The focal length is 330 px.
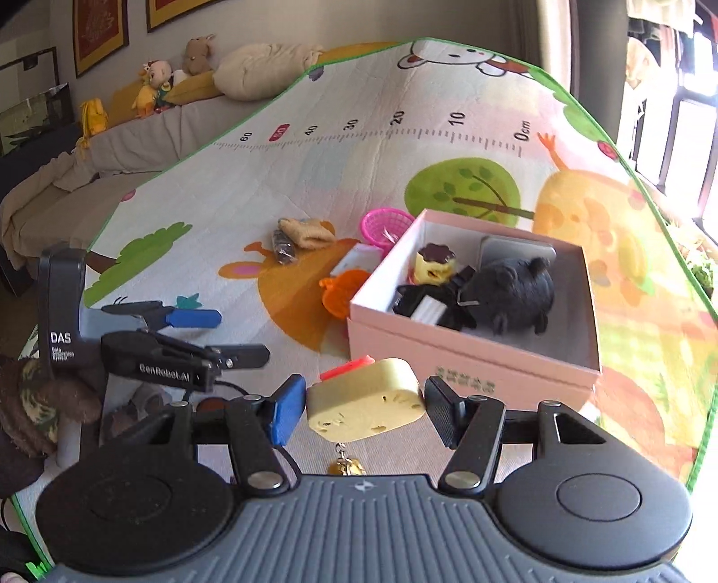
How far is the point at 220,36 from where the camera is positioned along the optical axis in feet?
3.48

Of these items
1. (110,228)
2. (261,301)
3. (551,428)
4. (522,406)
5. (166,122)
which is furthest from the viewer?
(166,122)

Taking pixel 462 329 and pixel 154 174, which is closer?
pixel 462 329

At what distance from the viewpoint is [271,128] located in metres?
0.68

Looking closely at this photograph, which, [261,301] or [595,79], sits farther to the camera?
[595,79]

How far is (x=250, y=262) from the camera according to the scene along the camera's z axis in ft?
1.42

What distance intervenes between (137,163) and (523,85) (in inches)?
66.57

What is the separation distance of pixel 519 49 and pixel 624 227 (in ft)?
2.18

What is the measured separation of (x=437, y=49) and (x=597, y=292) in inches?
20.98

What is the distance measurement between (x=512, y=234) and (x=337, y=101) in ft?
1.59

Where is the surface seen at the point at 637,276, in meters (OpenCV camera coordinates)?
(0.360, -0.034, 0.333)

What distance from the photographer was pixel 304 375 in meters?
0.29

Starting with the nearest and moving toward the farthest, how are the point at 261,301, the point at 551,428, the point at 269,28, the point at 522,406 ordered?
the point at 551,428, the point at 522,406, the point at 261,301, the point at 269,28

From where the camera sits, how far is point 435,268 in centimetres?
34.6

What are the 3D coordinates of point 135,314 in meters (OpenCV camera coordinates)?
(-0.203, 0.012, 0.246)

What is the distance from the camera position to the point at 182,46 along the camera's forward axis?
1077 mm

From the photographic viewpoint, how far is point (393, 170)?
47.2cm

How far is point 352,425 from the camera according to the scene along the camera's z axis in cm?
12.2

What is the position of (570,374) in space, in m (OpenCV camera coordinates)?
(0.142, 0.050, 0.195)

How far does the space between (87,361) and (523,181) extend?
510 millimetres

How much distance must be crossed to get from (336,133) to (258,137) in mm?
241

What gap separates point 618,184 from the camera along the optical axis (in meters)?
0.37

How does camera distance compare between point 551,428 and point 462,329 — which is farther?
point 462,329
